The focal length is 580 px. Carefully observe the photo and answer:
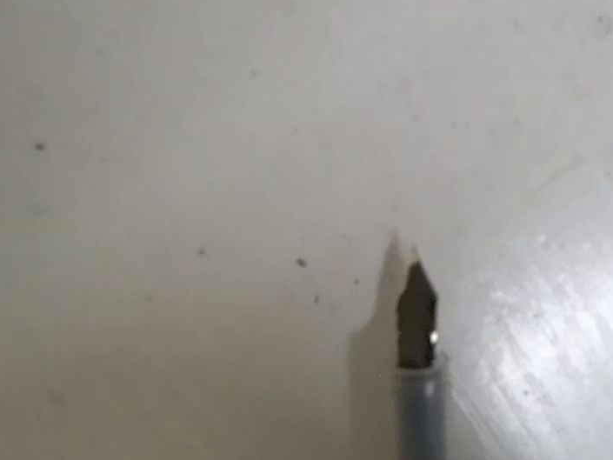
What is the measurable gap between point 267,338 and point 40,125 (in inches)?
1.59

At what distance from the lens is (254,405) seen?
0.299 ft

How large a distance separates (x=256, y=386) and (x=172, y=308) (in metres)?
0.02

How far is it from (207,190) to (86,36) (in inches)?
0.91

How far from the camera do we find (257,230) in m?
0.09

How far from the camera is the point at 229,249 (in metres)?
0.09

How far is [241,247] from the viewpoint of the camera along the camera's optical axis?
0.09 meters

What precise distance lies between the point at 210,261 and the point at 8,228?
0.088 feet

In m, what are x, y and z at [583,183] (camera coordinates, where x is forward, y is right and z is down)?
(0.083, 0.042, -0.006)

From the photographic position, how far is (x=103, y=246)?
0.09 m

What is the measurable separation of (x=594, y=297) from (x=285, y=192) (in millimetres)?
50

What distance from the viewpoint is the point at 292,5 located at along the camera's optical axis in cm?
8.1

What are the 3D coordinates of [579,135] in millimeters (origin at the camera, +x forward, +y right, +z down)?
(82, 41, -13)

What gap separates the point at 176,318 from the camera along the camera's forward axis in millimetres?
89

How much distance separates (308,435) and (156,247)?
0.116 feet

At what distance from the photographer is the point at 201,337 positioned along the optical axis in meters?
0.09

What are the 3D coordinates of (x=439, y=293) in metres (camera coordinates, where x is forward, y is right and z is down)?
(0.087, 0.021, 0.009)

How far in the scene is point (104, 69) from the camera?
0.273ft
